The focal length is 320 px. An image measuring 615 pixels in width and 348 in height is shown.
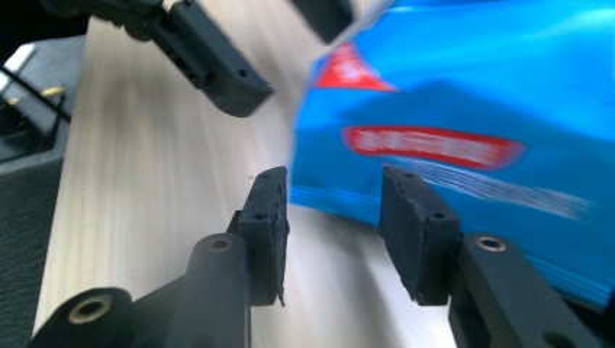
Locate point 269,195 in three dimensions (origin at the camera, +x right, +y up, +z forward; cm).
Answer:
(-1.0, -0.6, 8.0)

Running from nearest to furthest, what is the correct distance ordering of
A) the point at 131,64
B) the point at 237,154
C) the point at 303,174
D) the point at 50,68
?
the point at 303,174 < the point at 237,154 < the point at 131,64 < the point at 50,68

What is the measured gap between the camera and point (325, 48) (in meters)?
0.22

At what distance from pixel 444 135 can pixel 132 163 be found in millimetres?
161

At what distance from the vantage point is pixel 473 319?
65 mm

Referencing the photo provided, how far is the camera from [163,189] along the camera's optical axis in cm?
16.5

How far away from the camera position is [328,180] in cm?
12.9

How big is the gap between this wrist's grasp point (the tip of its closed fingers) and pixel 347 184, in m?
0.02

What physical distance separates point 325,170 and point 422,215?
60 millimetres

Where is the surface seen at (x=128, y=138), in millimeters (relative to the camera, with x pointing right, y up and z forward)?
(-107, 21, 187)

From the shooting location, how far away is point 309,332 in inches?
4.75

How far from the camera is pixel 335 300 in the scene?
0.13 metres

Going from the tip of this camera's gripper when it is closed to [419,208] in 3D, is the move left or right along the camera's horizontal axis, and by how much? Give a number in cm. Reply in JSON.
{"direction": "right", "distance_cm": 1.8}

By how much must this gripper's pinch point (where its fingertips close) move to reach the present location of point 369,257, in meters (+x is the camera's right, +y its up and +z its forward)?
(0.018, -0.029, 0.023)

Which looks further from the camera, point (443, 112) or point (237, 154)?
point (237, 154)

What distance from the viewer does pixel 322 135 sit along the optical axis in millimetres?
122

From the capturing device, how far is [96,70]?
230 mm

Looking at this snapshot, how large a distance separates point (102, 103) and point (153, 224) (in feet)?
0.35

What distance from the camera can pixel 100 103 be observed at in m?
0.21

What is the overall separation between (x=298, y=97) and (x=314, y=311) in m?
0.12

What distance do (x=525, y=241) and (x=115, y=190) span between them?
7.18 inches

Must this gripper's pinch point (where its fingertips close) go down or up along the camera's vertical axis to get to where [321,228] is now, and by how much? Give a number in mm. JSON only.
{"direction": "down", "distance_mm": 19}

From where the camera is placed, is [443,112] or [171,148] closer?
[443,112]

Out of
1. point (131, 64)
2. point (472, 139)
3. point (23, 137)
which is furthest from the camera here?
point (23, 137)

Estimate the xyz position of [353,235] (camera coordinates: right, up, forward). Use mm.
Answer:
(21, -28, 141)

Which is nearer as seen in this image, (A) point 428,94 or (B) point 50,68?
(A) point 428,94

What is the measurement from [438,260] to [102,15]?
127 millimetres
